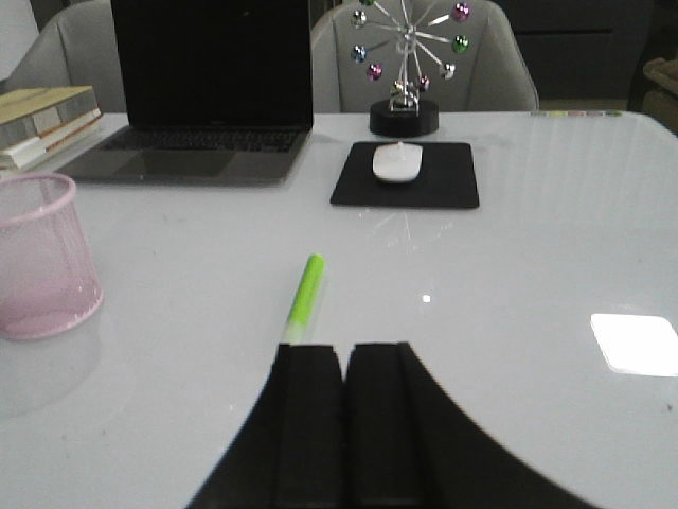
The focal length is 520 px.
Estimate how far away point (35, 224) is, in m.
0.367
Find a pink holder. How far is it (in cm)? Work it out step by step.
Position in the image: (50, 291)
Endpoints: (51, 174), (51, 334)
Span in pixels = 334 - 174 = 160 px
True span ≈ 12.7 cm
Distance from the camera = focal length × true span / span in pixels = 520 × 12.7 / 160 = 41.3 cm
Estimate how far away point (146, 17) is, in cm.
78.3
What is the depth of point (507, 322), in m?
0.394
